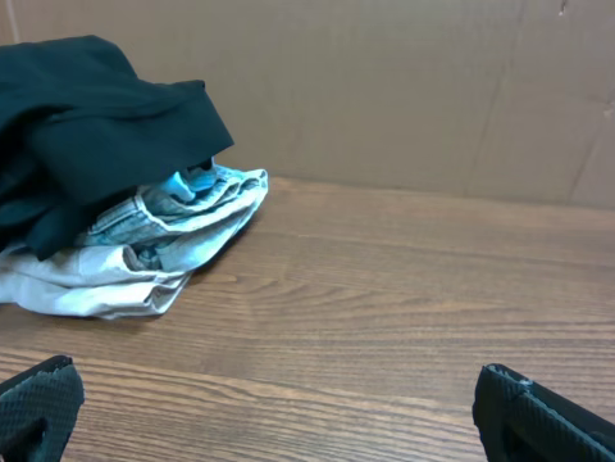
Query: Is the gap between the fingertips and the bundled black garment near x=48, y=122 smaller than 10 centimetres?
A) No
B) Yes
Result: A
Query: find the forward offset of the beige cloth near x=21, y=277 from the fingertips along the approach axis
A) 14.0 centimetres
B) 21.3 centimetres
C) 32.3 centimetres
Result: B
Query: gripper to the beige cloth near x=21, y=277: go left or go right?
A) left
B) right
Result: A
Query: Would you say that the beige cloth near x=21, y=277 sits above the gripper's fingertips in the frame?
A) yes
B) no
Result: A
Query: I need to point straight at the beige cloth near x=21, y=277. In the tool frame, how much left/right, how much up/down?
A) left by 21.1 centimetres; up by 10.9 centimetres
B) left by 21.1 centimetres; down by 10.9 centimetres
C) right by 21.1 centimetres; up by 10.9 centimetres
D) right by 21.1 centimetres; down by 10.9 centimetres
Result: B
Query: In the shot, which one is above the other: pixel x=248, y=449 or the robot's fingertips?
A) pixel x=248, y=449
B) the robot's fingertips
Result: B
